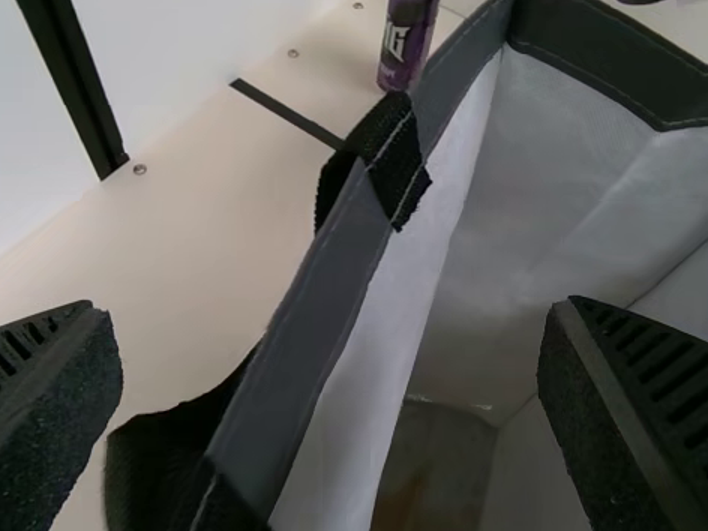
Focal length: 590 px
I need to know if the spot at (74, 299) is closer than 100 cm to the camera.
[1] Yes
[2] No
[1]
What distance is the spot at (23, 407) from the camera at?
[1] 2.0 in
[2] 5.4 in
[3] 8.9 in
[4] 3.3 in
[4]
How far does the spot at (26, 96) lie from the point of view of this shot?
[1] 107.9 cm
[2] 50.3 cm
[2]
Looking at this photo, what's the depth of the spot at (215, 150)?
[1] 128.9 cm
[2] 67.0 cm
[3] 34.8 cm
[2]
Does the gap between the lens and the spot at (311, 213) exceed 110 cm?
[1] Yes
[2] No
[2]
